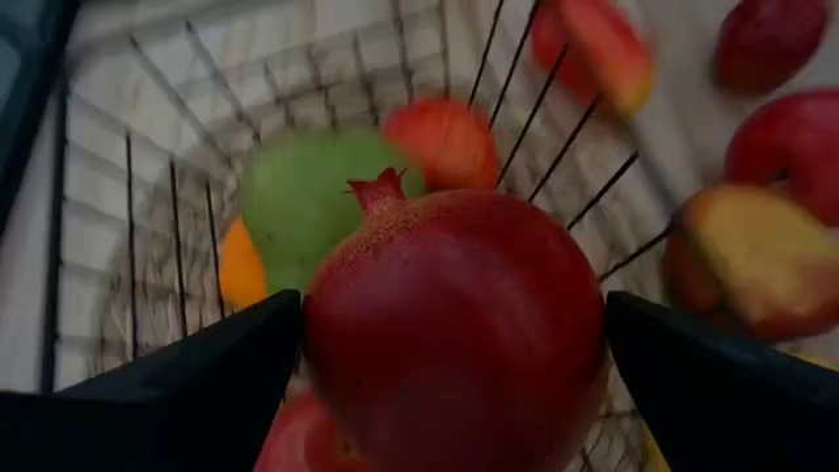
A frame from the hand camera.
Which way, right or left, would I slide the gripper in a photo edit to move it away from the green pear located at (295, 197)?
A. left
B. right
B

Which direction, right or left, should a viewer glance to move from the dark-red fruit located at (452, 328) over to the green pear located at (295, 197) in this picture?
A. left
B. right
A

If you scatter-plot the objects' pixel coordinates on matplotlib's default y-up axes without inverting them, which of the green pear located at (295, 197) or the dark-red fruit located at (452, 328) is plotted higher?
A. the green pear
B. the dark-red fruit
B

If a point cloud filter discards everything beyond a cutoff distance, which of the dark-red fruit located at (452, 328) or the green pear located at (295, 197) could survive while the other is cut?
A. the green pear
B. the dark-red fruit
B

